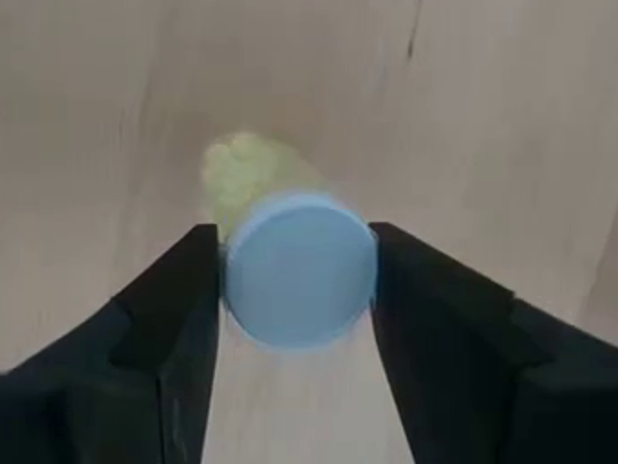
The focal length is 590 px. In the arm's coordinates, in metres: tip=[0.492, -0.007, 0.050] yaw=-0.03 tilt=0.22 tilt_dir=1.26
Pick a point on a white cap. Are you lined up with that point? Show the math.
White cap: pixel (293, 268)
Where the gripper would land: (297, 254)
Gap right in the picture: about -0.003 m
Gap up in the picture: about 0.004 m
Picture right, in the arm's axes = (cos(yaw), sin(yaw)) = (cos(-0.03), sin(-0.03)) = (1.000, -0.030)
Picture up, in the arm's axes = (-sin(yaw), cos(yaw)) = (0.030, 1.000)
Move = gap right * picture right + gap up * picture up = -0.003 * (1.000, -0.030) + 0.004 * (0.030, 1.000) = (-0.003, 0.004) m
New position = tip + move = (0.492, -0.007) + (-0.003, 0.004) = (0.489, -0.003) m
Length of the move = sqrt((-0.003)^2 + 0.004^2) = 0.005 m
Lined up (within 0.02 m)? 0.005 < 0.02, so yes
